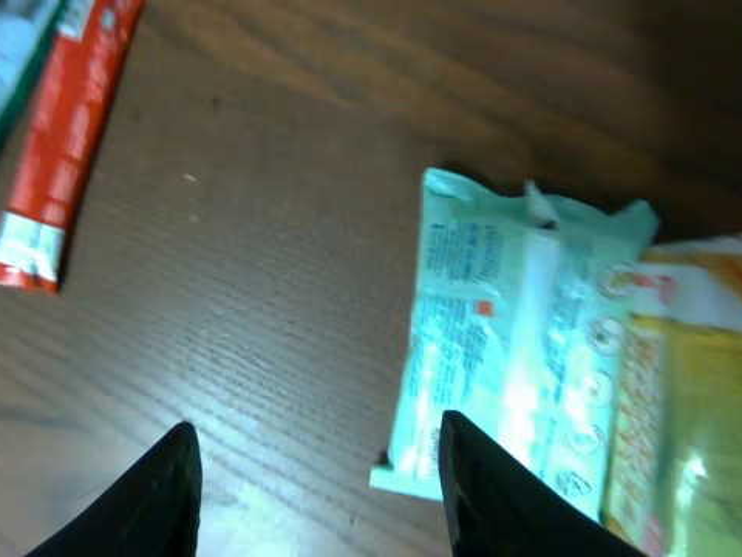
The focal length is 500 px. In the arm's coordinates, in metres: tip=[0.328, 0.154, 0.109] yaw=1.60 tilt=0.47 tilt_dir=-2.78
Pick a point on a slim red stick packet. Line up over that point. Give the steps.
Slim red stick packet: pixel (98, 23)
Where the gripper would land: (354, 362)
Offset right in the image ≈ -0.114 m
Offset up in the image ≈ 0.147 m
Image right, in the arm's axes = (cos(yaw), sin(yaw)) = (cos(1.60), sin(1.60)) = (-0.029, 1.000)
Image up, in the arm's axes = (-sin(yaw), cos(yaw)) = (-1.000, -0.029)
Move = offset right × image right + offset up × image up = -0.114 × (-0.029, 1.000) + 0.147 × (-1.000, -0.029) = (-0.144, -0.118) m
New position = tip + move = (0.328, 0.154) + (-0.144, -0.118) = (0.184, 0.036) m
Length of the move = √((-0.144)² + (-0.118)²) = 0.186 m
Lined up before moving (within 0.02 m)? 0.186 ≥ 0.02, so no
